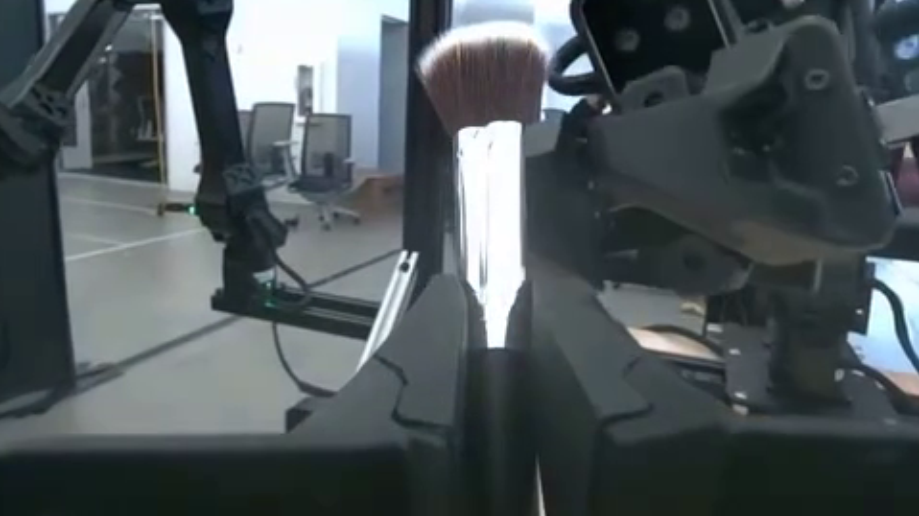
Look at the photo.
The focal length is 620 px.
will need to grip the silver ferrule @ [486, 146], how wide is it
0.5 in, roughly.
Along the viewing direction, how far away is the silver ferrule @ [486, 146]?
Around 4.5 in.
